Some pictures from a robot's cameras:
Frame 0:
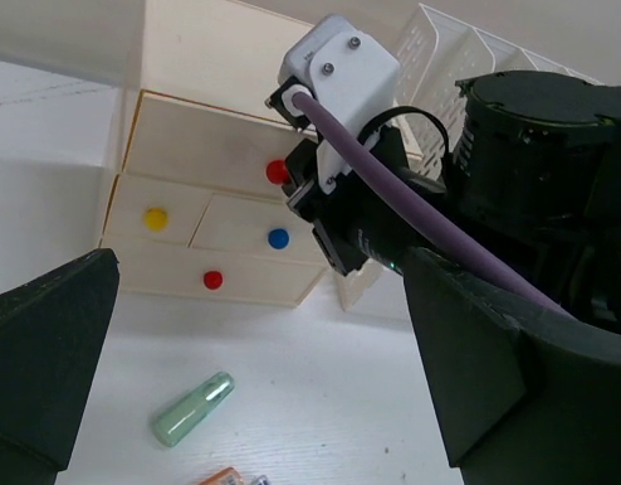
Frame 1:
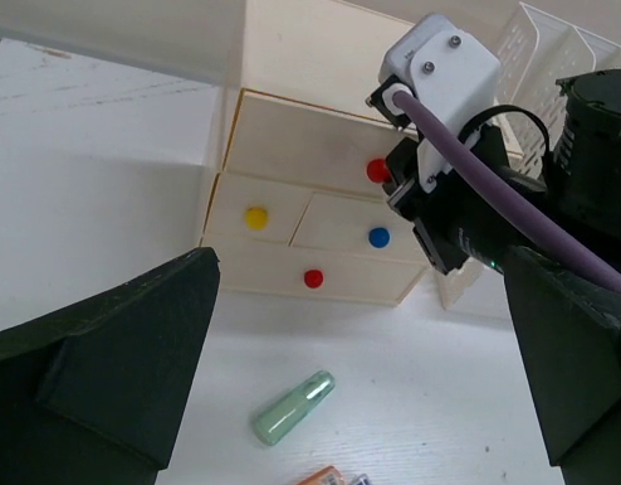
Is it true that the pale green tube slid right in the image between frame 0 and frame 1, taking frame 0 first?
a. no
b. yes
b
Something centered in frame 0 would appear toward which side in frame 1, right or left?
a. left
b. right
b
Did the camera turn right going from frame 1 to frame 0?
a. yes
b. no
a
